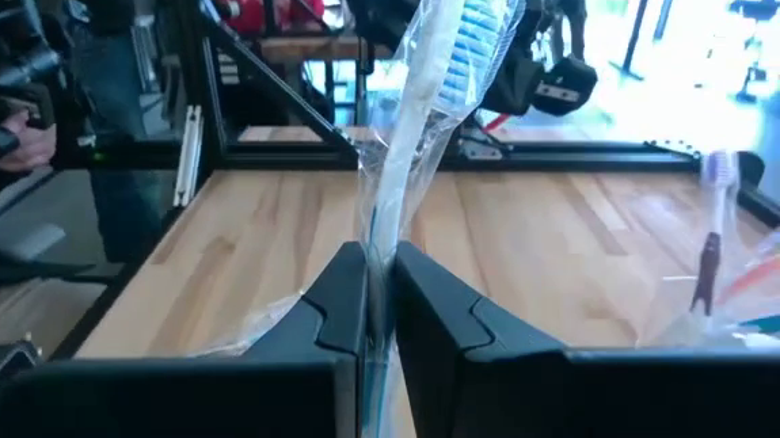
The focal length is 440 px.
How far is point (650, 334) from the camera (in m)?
0.378
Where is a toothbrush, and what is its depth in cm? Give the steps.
Pixel: (720, 162)
Endpoints: (708, 315), (722, 150)
Size in pixels = √((722 - 708)² + (315 - 150)²) = 166 px
Real size ≈ 11.9 cm
Distance = focal length · real size / size in pixels = 440 · 11.9 / 166 = 31.5 cm
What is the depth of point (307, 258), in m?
0.495
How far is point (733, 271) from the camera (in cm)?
31.4
